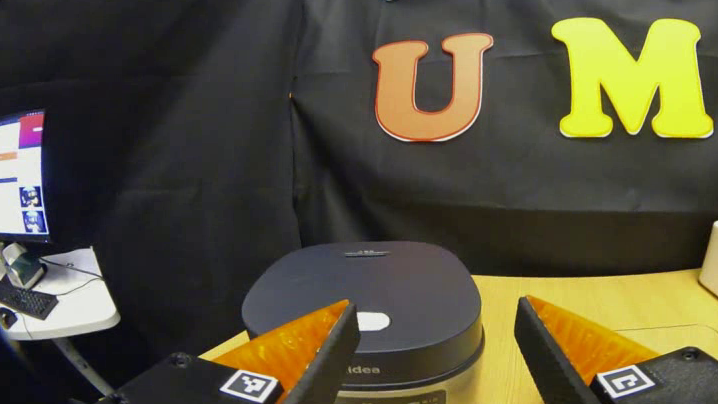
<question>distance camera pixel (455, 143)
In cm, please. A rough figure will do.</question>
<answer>63</answer>
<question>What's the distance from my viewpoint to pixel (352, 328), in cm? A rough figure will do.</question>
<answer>15</answer>
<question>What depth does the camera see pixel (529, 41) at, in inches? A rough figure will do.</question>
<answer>20</answer>
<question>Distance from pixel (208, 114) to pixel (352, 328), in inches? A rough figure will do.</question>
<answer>33</answer>
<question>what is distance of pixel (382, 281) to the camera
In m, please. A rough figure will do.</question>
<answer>0.29</answer>
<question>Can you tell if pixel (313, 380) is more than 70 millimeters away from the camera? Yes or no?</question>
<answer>yes</answer>
